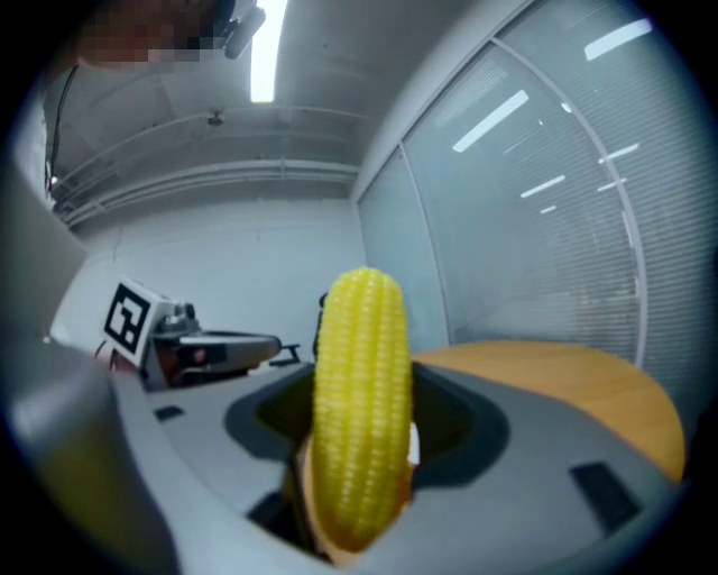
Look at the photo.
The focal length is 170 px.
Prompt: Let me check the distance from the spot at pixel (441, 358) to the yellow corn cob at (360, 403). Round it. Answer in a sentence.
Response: The vector from the spot at pixel (441, 358) to the yellow corn cob at (360, 403) has a length of 0.8 m.

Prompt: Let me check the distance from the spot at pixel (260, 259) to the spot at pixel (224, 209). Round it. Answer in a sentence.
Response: The vector from the spot at pixel (260, 259) to the spot at pixel (224, 209) has a length of 0.9 m.

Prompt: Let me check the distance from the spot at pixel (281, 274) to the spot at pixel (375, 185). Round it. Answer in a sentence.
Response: The vector from the spot at pixel (281, 274) to the spot at pixel (375, 185) has a length of 1.5 m.

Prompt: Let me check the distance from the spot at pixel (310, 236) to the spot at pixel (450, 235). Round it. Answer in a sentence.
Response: The vector from the spot at pixel (310, 236) to the spot at pixel (450, 235) has a length of 1.8 m.

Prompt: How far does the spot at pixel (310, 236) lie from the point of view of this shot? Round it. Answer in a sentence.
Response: From the look of it, the spot at pixel (310, 236) is 2.2 m from the camera.

